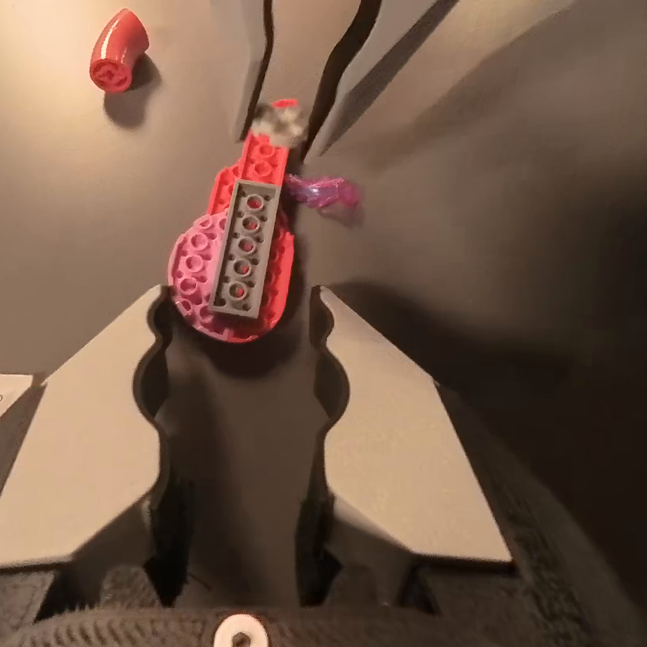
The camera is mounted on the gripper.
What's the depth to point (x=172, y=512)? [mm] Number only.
125

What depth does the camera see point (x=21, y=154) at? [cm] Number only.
15.4

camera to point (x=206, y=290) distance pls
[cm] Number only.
14.1

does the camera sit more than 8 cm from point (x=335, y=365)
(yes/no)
Yes

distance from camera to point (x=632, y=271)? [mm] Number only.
183

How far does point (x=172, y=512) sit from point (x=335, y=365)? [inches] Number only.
2.7

